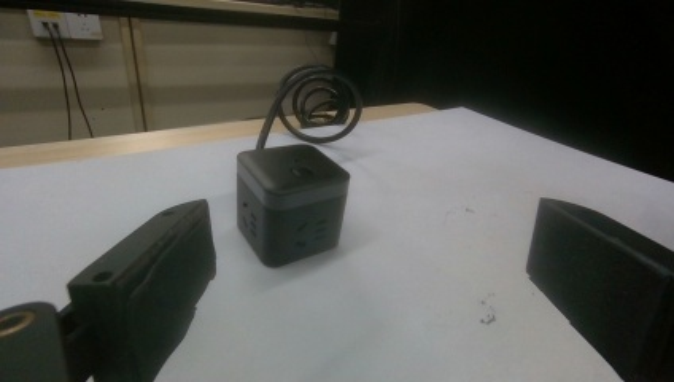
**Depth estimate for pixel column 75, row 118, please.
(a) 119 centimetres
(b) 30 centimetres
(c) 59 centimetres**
(a)

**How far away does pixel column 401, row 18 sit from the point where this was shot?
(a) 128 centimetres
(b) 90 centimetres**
(a)

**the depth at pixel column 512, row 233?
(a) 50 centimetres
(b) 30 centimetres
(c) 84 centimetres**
(b)

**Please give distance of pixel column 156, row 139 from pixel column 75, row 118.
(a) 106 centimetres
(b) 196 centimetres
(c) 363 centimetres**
(a)

